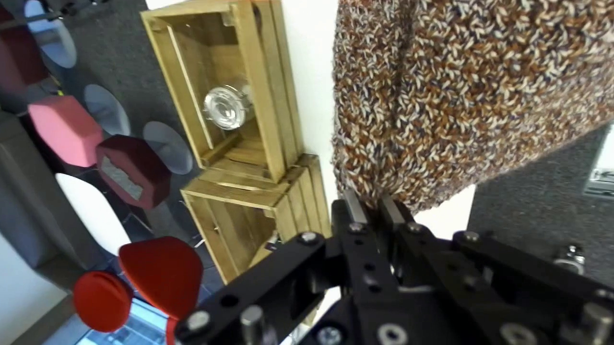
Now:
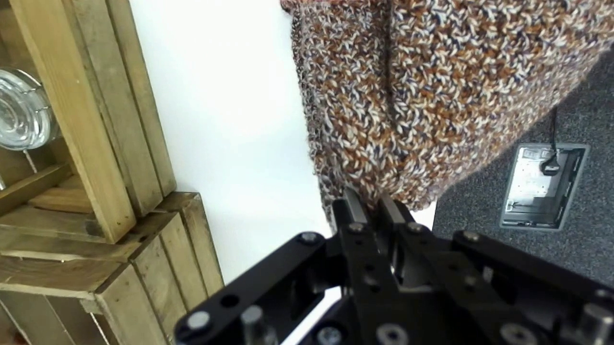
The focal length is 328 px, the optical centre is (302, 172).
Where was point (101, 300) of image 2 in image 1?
[275, 210]
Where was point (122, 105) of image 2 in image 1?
[281, 106]
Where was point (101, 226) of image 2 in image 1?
[271, 173]
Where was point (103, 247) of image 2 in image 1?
[270, 184]
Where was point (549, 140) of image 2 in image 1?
out of view
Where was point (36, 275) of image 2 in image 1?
[240, 196]
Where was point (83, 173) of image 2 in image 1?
[265, 146]
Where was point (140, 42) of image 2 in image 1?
[290, 66]
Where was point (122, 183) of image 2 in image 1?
[280, 150]
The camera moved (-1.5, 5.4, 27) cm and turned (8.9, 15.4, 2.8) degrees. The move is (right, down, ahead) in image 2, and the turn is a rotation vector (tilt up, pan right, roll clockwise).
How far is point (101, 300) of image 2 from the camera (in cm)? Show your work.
In image 1: (275, 210)
Lens distortion: small
With the camera's turn undone = (275, 210) rotated by (-8.9, -15.4, -2.8) degrees = (183, 271)
Shift in x = 183 - 101 = 82 px
Pixels from centre = 183 - 302 = -119 px
Depth = (focal length * move right - pixels from centre * move ahead) / shift = (328 * (-1.5) - (-119) * 27) / 82 = (-492 - (-3213)) / 82 = 2721 / 82 = 33.2 cm
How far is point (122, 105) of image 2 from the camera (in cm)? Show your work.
In image 1: (281, 106)
Lens distortion: small
With the camera's turn undone = (281, 106) rotated by (-8.9, -15.4, -2.8) degrees = (188, 159)
Shift in x = 188 - 122 = 66 px
Pixels from centre = 188 - 302 = -114 px
Depth = (focal length * move right - pixels from centre * move ahead) / shift = (328 * (-1.5) - (-114) * 27) / 66 = (-492 - (-3078)) / 66 = 2586 / 66 = 39.2 cm
